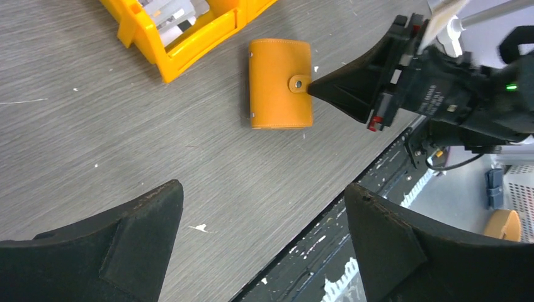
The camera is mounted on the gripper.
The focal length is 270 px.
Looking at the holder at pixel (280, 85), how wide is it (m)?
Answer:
Roughly 0.072 metres.
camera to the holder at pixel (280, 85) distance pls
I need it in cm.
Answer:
I'd say 31.9 centimetres.
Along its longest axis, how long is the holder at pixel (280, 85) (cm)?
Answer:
Approximately 10.4 centimetres.
